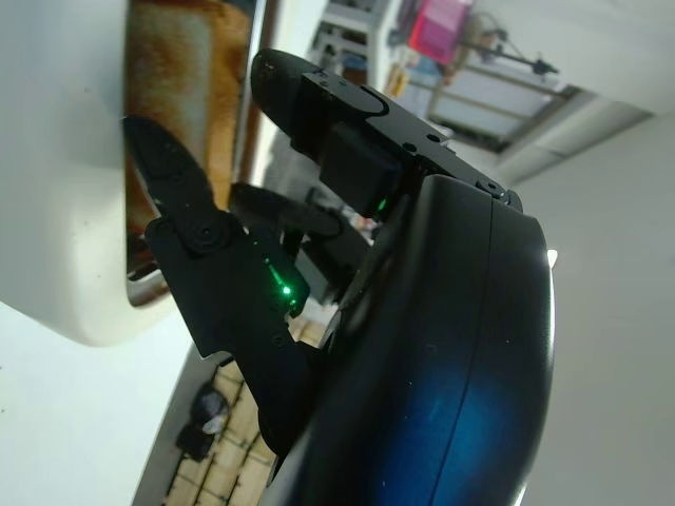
far object the spot at <622, 397> vs the spot at <497, 82>: the spot at <497, 82>
the spot at <497, 82> → the spot at <546, 35> length: 0.73m
viewer distance to the spot at <503, 24>: 2.56m
the spot at <635, 410>–the spot at <17, 91> distance: 2.94m
deeper object, the spot at <17, 91> vs the spot at <546, 35>: the spot at <546, 35>
the spot at <635, 410> camera range: 1.94m
distance from the spot at <503, 24> to the spot at <622, 397>: 2.90m
